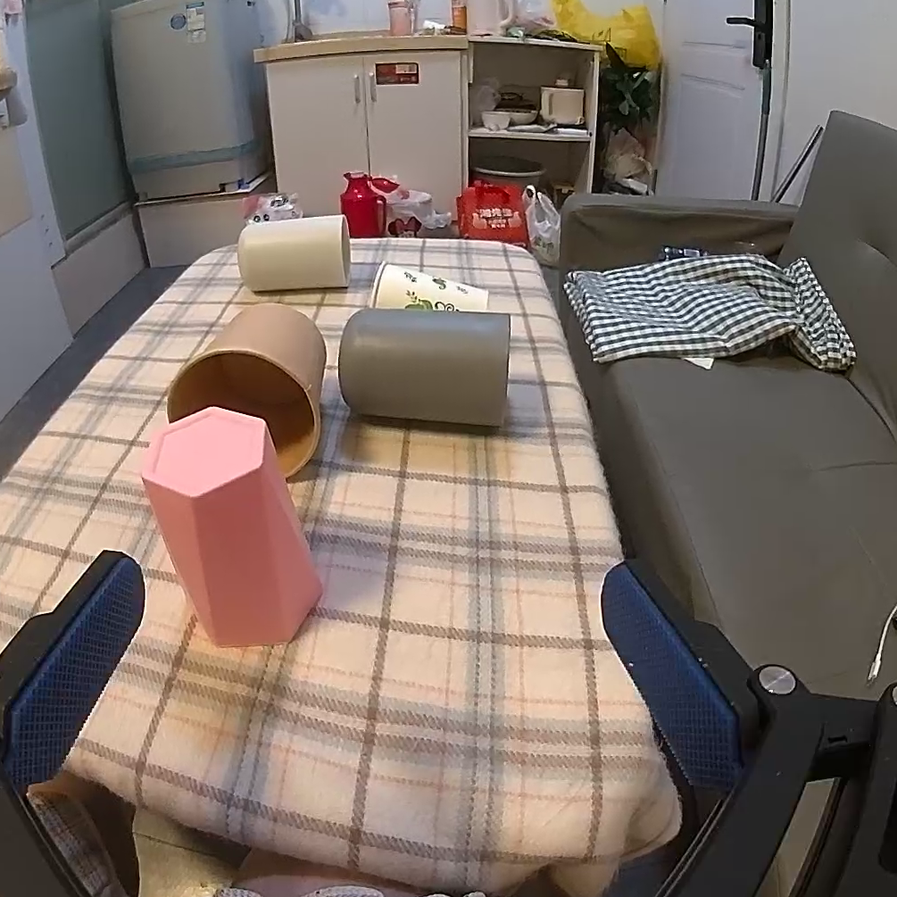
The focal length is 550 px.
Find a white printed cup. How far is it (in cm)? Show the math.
Position in the image: (430, 292)
Edges: (373, 286), (480, 289)
Span in the image = √((480 - 373)² + (289 - 286)²) = 107 px
True span ≈ 7.9 cm
Depth = focal length × true span / span in the image = 550 × 7.9 / 107 = 40.6 cm
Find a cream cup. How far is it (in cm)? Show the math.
Position in the image: (294, 253)
Edges: (292, 219), (297, 291)
Span in the image = √((297 - 292)² + (291 - 219)²) = 72 px
True span ≈ 7.0 cm
Depth = focal length × true span / span in the image = 550 × 7.0 / 72 = 53.5 cm
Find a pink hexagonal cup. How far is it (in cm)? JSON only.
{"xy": [229, 528], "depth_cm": 19.3}
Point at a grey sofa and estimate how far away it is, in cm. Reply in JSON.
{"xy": [823, 426], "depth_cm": 61.2}
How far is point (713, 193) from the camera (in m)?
1.442
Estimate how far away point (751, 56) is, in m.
1.048
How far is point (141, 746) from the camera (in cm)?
18.4
